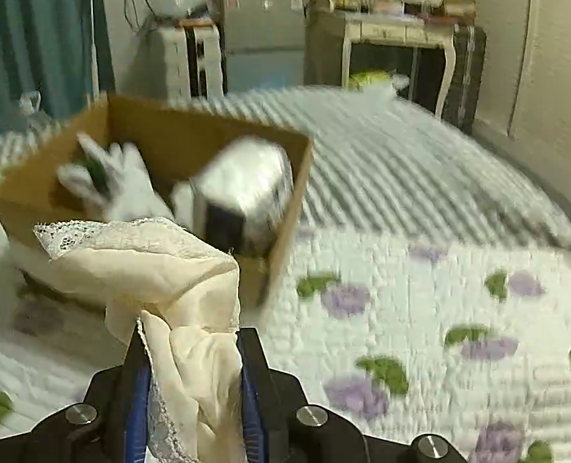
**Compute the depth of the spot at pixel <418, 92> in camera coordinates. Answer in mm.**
Its depth is about 2361 mm.

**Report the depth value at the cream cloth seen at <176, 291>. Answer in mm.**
123 mm from the camera.

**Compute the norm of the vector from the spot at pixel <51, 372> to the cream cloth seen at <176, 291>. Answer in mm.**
~216 mm

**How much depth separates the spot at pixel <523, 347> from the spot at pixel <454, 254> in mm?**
Estimated 138 mm.

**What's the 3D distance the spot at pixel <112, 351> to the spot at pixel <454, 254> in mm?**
343 mm or so.

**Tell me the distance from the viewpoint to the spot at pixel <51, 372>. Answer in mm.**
I'd estimate 259 mm.

